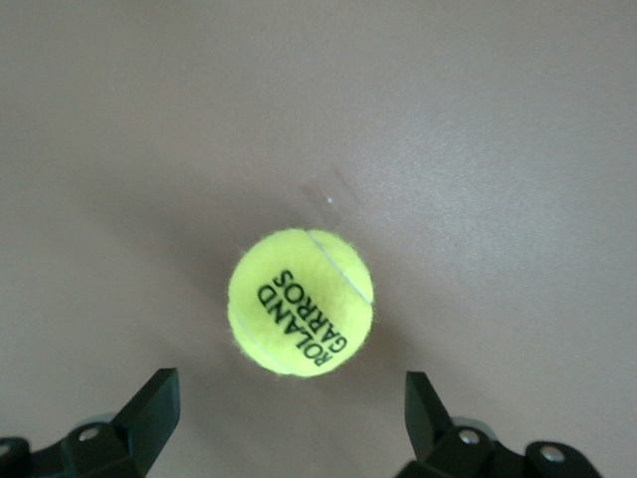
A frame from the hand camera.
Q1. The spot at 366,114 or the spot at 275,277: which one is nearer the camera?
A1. spot at 275,277

